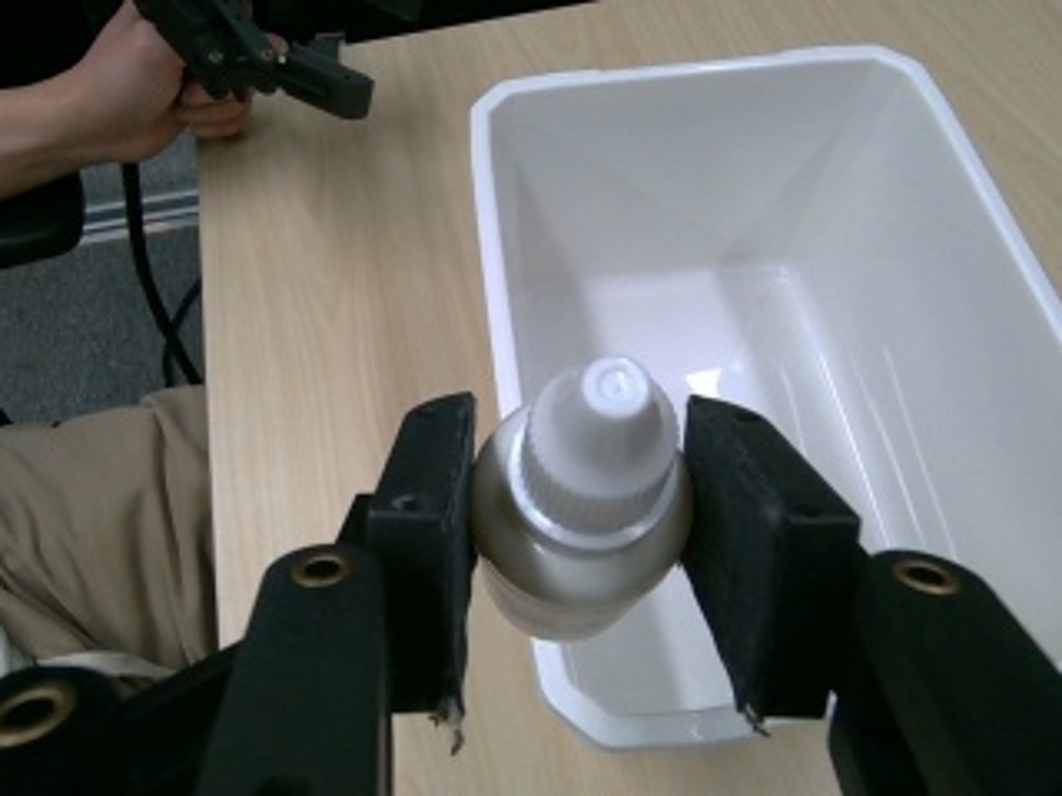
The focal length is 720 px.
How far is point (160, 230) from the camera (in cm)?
125.0
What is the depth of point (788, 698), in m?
0.077
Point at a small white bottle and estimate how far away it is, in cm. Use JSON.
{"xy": [579, 492], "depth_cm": 8.1}
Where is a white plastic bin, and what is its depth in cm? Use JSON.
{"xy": [748, 230], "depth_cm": 35.8}
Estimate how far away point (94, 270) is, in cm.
122.1
